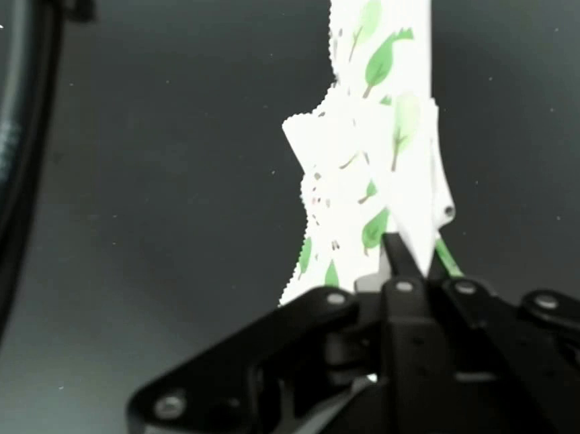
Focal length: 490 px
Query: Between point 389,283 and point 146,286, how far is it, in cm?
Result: 27.0
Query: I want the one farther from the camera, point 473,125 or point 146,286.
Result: point 146,286
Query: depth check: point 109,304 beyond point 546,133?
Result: yes
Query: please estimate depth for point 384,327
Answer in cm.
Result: 10.5
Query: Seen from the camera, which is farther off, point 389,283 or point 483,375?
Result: point 389,283
